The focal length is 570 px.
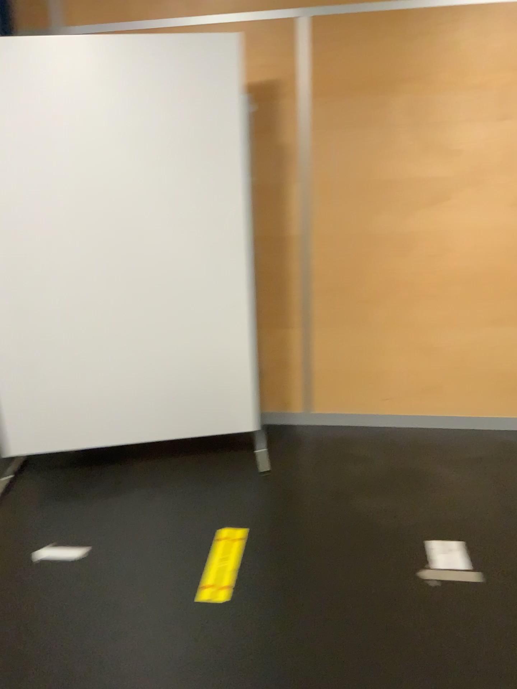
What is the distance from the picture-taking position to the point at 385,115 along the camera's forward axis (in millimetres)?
2697

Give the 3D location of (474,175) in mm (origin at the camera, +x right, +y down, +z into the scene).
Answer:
(1021, -764, 2707)

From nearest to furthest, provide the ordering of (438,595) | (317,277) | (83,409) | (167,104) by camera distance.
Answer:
(438,595)
(167,104)
(83,409)
(317,277)

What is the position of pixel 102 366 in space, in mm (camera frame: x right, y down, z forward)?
(-727, 137, 2693)

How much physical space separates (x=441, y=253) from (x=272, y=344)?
0.98 metres

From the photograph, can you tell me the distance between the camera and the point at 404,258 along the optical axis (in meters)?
2.89

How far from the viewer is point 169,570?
2129 millimetres

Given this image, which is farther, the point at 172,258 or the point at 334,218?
the point at 334,218

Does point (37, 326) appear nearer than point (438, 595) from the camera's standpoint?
No

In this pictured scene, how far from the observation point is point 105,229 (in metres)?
2.51

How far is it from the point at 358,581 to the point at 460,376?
1.40m

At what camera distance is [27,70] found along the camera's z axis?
2.27 meters

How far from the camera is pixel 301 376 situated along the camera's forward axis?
3178mm

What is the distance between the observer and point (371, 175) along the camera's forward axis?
110 inches

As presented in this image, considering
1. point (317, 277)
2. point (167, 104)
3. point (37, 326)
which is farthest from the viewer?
point (317, 277)

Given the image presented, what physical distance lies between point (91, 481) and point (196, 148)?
1.62 m

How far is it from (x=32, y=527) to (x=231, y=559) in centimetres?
89

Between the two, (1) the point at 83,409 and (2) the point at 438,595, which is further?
(1) the point at 83,409

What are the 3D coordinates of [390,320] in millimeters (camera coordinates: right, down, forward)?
(696, -87, 3002)

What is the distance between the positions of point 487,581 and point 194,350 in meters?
1.55

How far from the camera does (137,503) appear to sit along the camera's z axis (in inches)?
101

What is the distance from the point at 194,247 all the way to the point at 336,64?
1.08 metres

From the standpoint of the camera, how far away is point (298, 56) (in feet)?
8.78
